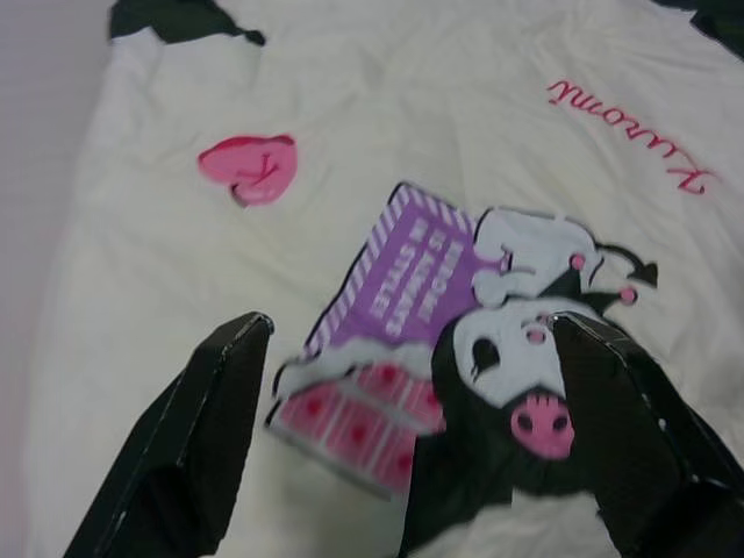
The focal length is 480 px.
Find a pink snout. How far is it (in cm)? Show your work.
Pixel: (541, 421)
Endpoints: (542, 394), (542, 457)
Apparent size = 457 - 394 = 63 px
True size ≈ 3.5 cm
Depth = focal length * true size / apparent size = 480 * 3.5 / 63 = 26.7 cm
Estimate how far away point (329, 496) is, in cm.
25.2
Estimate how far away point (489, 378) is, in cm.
27.7
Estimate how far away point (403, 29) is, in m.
0.415
